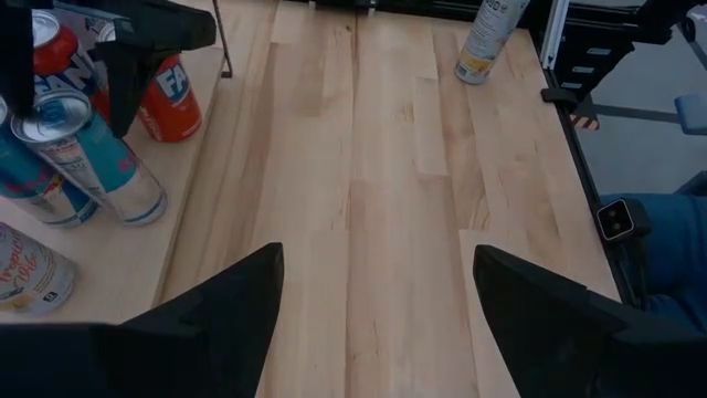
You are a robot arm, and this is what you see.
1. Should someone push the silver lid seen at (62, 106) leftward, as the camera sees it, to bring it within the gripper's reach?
no
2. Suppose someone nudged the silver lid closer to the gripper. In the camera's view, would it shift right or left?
right
